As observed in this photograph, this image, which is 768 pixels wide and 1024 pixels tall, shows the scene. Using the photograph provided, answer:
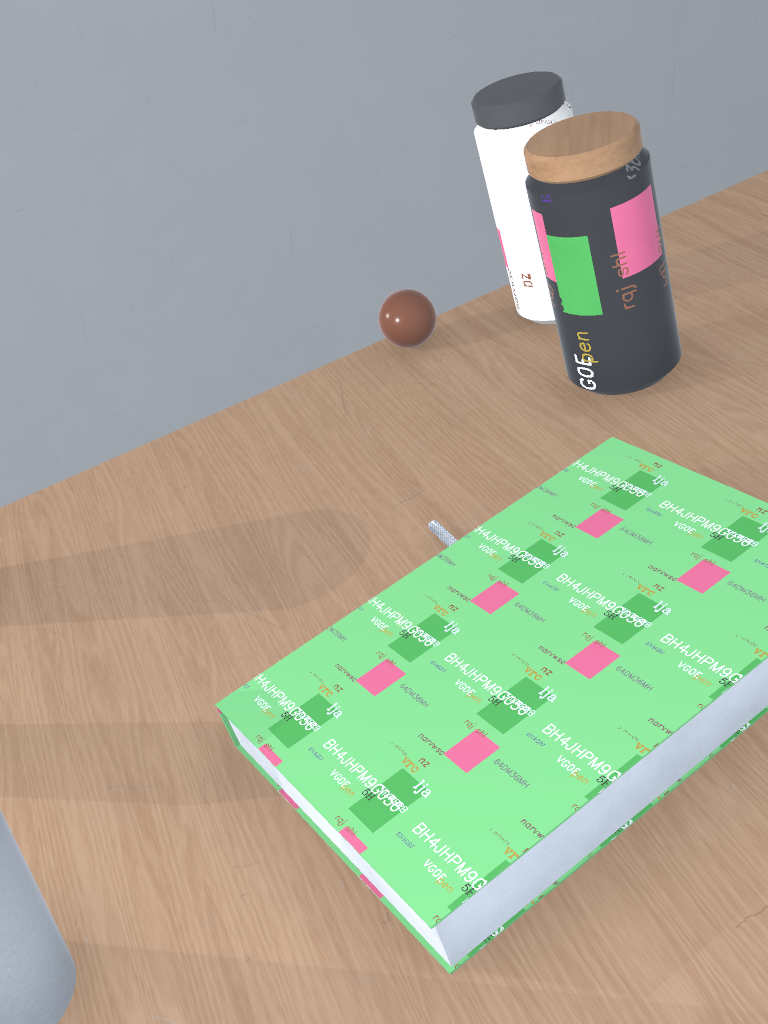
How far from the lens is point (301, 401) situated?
826 mm

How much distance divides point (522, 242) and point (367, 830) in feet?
1.436

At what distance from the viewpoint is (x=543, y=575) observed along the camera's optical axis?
0.563 metres

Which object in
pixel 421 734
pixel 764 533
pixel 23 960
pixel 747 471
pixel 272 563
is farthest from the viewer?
pixel 272 563

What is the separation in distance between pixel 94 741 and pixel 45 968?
0.152 meters

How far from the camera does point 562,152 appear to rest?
64.7cm

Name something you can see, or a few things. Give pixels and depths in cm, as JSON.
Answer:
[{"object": "jar", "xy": [603, 251], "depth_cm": 66.4}, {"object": "book", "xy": [522, 692], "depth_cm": 50.6}]

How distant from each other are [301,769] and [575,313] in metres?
0.322

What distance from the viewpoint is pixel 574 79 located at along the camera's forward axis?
1129mm

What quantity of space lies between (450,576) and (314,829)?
5.39 inches

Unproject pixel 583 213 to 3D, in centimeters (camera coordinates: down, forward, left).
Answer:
(-15.9, 65.3, -10.6)

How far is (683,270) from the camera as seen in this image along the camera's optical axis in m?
0.826

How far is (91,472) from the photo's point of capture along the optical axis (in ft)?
2.716

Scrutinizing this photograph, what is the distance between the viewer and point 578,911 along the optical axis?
0.448m

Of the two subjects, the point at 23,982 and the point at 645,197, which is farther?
the point at 645,197

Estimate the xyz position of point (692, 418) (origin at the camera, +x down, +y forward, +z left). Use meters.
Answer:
(-0.052, 0.682, -0.172)

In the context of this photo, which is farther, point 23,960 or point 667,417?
point 667,417

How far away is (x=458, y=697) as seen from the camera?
0.514 meters
